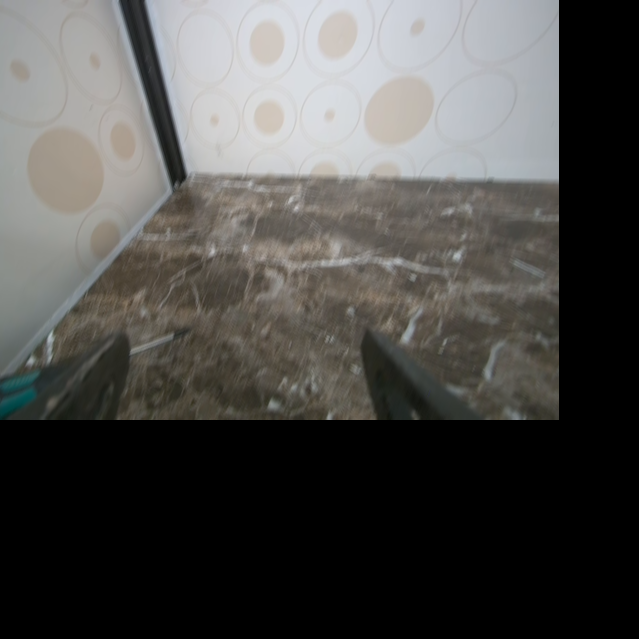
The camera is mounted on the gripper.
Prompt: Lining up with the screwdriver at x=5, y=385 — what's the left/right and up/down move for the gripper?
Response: left 17.8 centimetres, down 9.8 centimetres

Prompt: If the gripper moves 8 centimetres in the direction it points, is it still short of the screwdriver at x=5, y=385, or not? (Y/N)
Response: N

